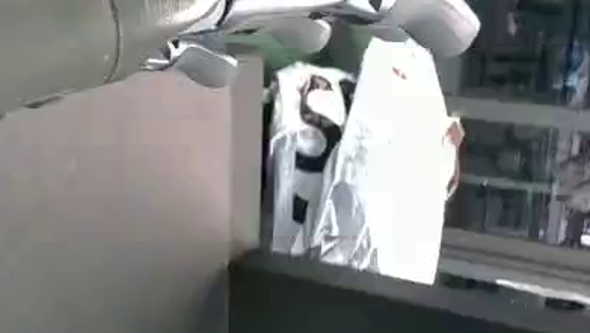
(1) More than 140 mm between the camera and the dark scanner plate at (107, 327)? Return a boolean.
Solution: true
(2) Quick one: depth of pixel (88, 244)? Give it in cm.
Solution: 32.6 cm
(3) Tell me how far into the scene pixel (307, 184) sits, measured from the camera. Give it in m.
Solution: 0.528 m
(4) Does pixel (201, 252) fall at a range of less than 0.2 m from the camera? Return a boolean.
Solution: false
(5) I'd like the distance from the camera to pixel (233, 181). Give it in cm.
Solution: 44.5 cm
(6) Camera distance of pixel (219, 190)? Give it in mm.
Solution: 433 mm
